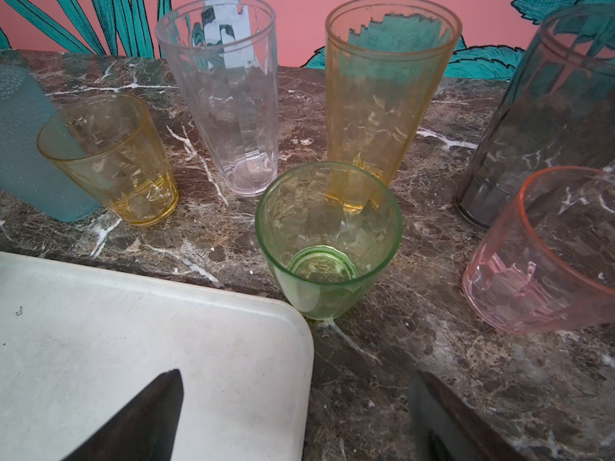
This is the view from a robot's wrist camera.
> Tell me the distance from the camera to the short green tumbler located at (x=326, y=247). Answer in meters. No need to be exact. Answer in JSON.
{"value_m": 0.24}
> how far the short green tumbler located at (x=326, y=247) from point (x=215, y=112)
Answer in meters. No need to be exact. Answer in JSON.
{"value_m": 0.14}
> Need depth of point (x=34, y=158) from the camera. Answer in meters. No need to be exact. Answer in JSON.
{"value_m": 0.20}
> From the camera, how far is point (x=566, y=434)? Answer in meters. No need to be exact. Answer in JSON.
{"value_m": 0.17}
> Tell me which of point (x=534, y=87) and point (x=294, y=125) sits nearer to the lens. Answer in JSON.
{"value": "point (x=534, y=87)"}
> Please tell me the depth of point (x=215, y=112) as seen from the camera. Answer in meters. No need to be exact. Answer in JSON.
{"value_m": 0.19}
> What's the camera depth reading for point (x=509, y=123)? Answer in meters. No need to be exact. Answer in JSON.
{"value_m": 0.19}
